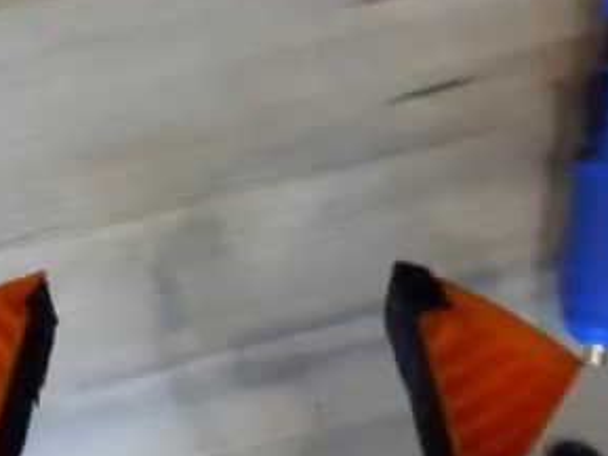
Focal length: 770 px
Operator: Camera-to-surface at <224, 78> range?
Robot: 44 centimeters, roughly.
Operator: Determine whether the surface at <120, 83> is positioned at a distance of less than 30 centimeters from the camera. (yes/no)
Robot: no
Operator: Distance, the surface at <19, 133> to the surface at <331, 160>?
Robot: They're about 18 centimeters apart.
